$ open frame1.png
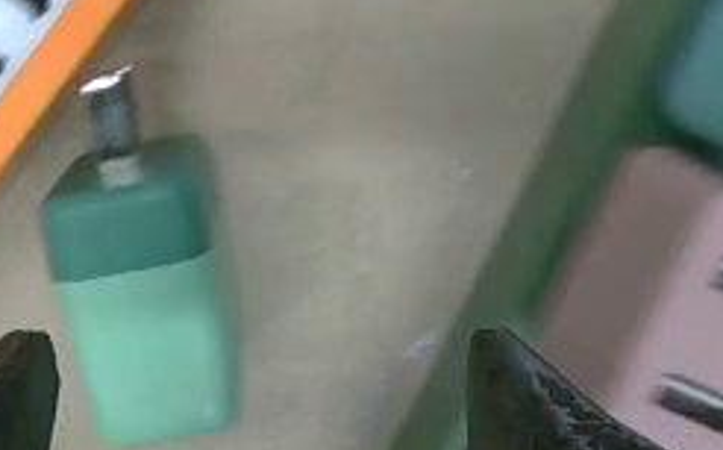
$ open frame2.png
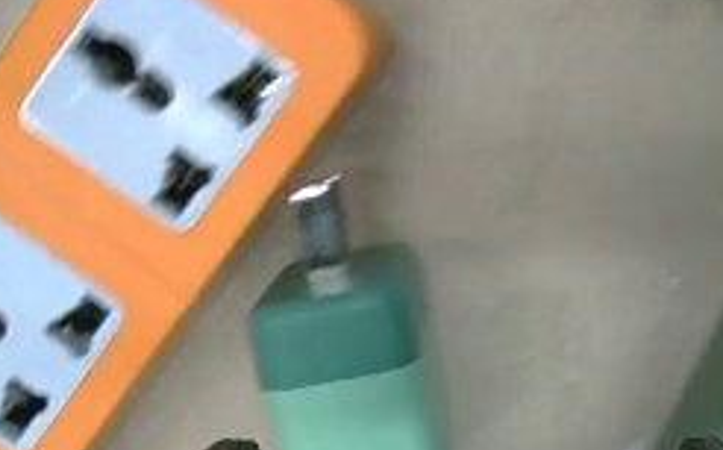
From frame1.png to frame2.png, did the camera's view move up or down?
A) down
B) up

B

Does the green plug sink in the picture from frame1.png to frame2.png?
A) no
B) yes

B

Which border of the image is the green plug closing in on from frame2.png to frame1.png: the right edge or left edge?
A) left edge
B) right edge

A

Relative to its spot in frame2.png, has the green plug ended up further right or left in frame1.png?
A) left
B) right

A

